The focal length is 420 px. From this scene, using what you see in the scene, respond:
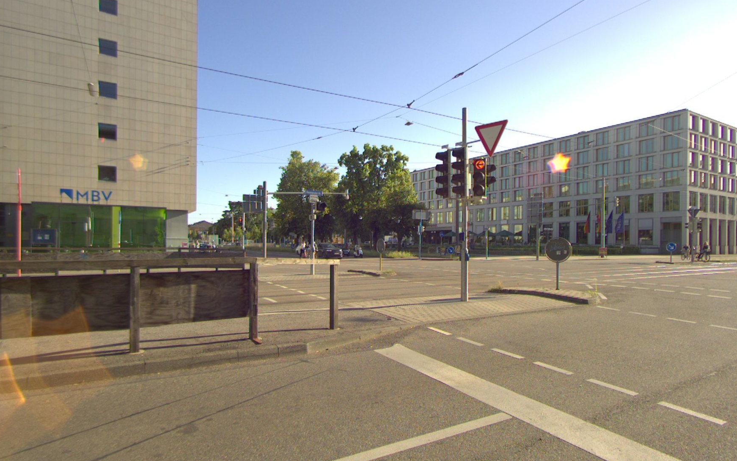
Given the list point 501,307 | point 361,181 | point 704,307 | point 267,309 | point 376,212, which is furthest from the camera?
point 361,181

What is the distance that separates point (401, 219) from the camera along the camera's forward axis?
195 ft

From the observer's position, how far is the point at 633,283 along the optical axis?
44.6 feet

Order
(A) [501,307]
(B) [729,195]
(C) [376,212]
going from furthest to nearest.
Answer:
(B) [729,195] → (C) [376,212] → (A) [501,307]

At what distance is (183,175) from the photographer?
3682 centimetres

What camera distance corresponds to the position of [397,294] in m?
10.7

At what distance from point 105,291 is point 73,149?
115 feet

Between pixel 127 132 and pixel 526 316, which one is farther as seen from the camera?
pixel 127 132

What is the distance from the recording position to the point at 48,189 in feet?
104

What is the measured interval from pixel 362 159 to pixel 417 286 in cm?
5363

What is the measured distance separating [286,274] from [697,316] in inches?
504

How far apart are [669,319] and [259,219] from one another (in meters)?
29.5

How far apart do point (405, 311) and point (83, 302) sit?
5159 millimetres

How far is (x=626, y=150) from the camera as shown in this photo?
76937 millimetres

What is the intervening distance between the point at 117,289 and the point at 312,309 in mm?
3644

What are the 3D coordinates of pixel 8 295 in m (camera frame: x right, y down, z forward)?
(-3.74, 0.65, 4.23)

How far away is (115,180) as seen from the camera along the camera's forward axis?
112 feet

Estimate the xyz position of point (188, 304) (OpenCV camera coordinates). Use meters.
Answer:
(-2.28, 0.90, 5.21)

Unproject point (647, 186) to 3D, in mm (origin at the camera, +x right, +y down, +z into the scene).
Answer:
(48463, -7381, 73869)

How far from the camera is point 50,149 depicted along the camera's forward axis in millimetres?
31828

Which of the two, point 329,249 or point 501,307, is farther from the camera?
point 329,249

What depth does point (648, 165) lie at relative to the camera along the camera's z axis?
244 ft

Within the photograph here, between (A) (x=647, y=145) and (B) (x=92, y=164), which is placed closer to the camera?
(B) (x=92, y=164)
